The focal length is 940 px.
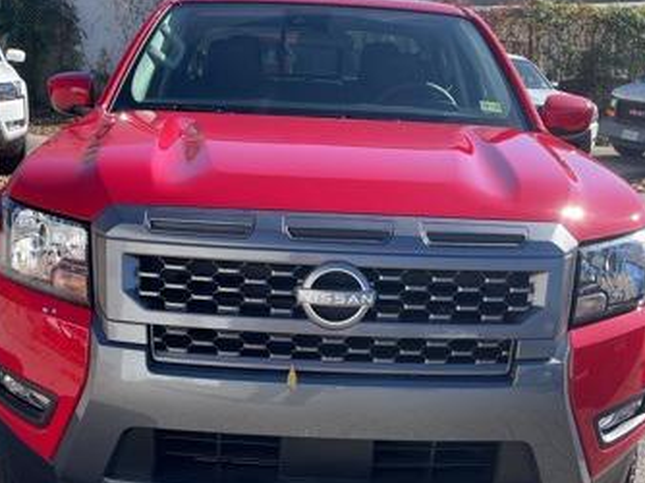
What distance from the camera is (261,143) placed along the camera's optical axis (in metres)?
2.89

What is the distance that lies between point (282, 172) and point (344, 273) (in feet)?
1.29

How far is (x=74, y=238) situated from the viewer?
8.09 feet

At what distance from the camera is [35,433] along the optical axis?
2505mm

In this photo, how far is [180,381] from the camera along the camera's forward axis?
233cm

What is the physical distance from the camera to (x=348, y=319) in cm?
235

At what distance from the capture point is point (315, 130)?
3.19m

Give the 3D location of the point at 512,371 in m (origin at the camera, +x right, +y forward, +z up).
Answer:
(0.49, 2.41, -0.34)

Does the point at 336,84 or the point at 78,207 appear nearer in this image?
the point at 78,207

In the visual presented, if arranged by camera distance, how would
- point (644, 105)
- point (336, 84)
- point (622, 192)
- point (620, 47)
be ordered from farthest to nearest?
point (620, 47), point (644, 105), point (336, 84), point (622, 192)

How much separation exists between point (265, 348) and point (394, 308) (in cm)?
35

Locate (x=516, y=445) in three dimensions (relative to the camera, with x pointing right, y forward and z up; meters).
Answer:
(0.50, 2.43, -0.53)

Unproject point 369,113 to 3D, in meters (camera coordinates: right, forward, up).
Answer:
(0.18, 3.63, 0.49)

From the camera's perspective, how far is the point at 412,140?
3.16m

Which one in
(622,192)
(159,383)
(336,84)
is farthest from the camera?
(336,84)

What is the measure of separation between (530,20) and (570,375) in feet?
61.7

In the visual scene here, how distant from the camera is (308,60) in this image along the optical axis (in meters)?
3.95

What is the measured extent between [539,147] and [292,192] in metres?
1.14

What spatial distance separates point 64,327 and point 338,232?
75 centimetres

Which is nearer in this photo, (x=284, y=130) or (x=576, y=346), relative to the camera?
(x=576, y=346)

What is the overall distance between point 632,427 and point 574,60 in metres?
19.0

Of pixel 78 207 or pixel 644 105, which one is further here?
pixel 644 105

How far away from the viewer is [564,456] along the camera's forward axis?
2.47m
